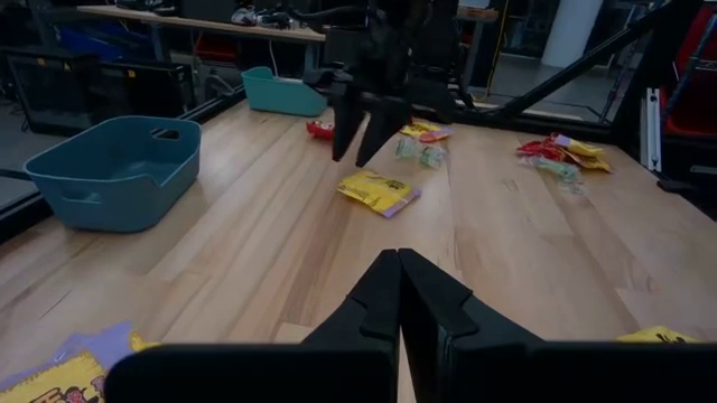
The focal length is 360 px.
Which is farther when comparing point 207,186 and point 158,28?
point 158,28

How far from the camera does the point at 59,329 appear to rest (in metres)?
0.236

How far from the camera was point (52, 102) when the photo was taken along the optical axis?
91.63 inches

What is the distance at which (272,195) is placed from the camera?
0.409m

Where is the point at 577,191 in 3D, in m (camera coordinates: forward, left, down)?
(0.491, -0.296, -0.018)

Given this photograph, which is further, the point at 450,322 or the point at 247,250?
the point at 247,250

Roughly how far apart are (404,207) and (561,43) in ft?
15.658

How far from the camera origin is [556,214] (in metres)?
0.431

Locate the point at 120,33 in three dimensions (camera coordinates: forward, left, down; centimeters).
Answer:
(275.4, 184.6, -132.1)

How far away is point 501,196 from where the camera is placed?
458 millimetres

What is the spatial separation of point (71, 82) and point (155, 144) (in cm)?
248.4

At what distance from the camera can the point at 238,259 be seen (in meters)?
0.312

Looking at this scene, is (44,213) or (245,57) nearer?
(44,213)

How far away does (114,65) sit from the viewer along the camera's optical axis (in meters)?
2.158

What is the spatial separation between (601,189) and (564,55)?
180.05 inches

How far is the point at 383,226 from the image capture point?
14.81 inches

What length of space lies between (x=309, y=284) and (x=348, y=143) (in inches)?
7.77

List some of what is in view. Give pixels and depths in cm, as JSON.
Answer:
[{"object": "packet", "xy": [379, 191], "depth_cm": 42.4}]
